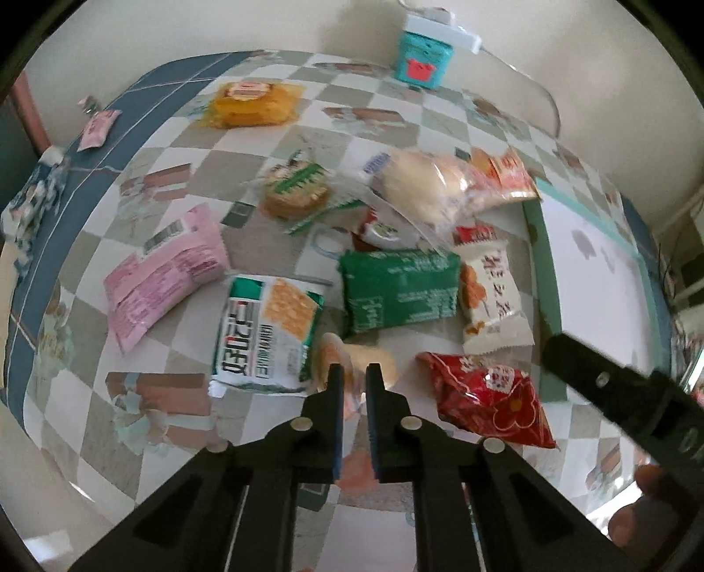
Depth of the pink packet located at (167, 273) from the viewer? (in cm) I'd say 13.7 cm.
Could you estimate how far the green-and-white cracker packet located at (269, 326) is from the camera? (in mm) The camera is 140 mm from the green-and-white cracker packet located at (269, 326).
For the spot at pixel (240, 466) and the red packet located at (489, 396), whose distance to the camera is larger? The farther one is the red packet located at (489, 396).
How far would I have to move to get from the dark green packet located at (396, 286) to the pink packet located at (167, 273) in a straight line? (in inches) That's roughly 5.4 in.
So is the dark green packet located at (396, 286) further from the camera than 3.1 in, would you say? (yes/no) yes
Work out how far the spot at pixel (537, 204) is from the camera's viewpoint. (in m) Roughly 0.210 m from the viewpoint.
